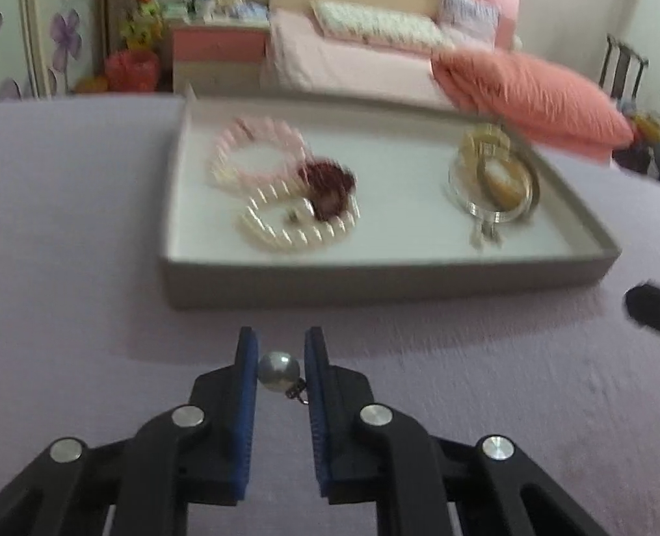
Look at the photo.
Could you figure out which of the point at [577, 158] and the point at [478, 346] is farther away?
point at [577, 158]
From the camera's point of view, which is nearer: the point at [572, 15] or the point at [71, 447]?
point at [71, 447]
Tell me the distance from the viewpoint to the pearl earring at [278, 373]. Answer in centimetres. Round it. Just the number.
11
distance camera the point at [485, 61]
Answer in centimetres. Round it. Just the number.
115
Length of the straight line joining the pearl earring at [278, 373] and the point at [478, 346], in centimetres? Round it. Just the number.
14
How much distance separates the camera from the point at [266, 28], in centimetres? Round it. Just the number.
156
